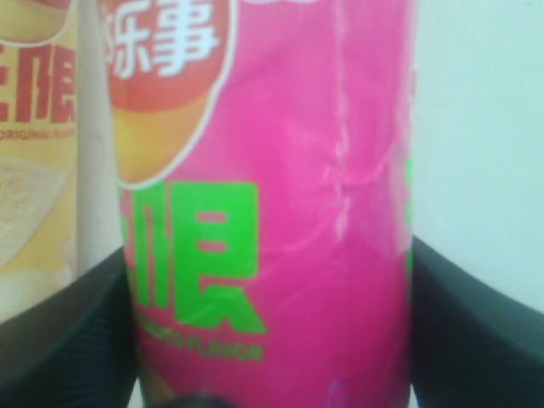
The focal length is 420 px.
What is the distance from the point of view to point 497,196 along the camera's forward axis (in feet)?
0.63

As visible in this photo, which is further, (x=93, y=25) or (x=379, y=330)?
(x=93, y=25)

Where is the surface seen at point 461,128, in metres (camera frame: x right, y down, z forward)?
(0.085, -0.025, 0.188)

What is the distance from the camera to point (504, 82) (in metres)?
0.18

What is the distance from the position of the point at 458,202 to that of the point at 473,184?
0.01 metres

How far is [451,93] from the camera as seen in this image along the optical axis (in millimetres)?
186

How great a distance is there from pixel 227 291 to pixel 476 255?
0.16 meters

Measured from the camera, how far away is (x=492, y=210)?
193 millimetres

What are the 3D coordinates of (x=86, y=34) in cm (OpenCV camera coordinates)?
(-8.3, -6.8, 19.0)

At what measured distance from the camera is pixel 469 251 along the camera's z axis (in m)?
0.20

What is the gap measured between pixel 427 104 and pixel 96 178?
0.16 meters

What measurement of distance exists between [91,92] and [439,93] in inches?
6.20

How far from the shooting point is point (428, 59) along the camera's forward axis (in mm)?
184

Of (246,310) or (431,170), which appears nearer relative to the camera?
(246,310)

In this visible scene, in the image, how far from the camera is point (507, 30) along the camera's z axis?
0.18 metres

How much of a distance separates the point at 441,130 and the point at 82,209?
0.17 m

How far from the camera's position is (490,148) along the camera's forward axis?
0.19 metres

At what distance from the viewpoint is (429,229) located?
0.20 meters

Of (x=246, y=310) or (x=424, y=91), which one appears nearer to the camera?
(x=246, y=310)

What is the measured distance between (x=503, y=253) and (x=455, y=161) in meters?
0.05

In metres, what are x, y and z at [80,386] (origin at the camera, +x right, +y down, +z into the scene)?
(-0.033, 0.035, 0.074)
